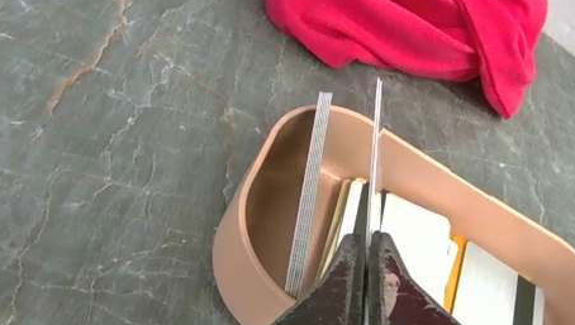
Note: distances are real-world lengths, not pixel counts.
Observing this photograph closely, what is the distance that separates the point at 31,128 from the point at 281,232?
0.105m

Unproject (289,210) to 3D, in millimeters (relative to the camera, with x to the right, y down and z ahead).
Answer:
(2, 21, 238)

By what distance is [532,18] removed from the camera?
0.322 meters

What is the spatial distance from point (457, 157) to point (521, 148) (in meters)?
0.070

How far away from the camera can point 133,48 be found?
27.3 centimetres

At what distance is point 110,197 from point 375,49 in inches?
6.91

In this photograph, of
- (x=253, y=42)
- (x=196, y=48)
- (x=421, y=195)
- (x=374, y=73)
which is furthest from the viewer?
(x=374, y=73)

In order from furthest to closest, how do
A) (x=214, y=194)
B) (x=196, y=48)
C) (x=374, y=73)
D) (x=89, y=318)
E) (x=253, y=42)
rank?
(x=374, y=73) > (x=253, y=42) > (x=196, y=48) > (x=214, y=194) > (x=89, y=318)

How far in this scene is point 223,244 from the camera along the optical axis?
20.7 cm

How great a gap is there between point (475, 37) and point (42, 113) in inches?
9.12

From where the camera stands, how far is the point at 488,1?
0.311 m

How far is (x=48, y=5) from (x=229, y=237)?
0.145 metres

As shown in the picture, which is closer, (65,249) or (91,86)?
(65,249)

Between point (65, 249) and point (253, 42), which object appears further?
point (253, 42)

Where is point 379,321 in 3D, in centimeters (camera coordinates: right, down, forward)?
(1.4, 2.5, 8.4)

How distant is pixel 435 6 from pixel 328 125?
0.123 metres

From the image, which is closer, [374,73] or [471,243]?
[471,243]

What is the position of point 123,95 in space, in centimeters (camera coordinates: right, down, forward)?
(-7.1, -2.9, 25.6)

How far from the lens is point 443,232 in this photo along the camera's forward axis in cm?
26.5

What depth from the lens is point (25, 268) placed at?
200 millimetres

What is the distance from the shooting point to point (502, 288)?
26.7cm

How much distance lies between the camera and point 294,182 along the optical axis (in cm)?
24.6

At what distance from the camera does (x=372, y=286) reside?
10.1cm
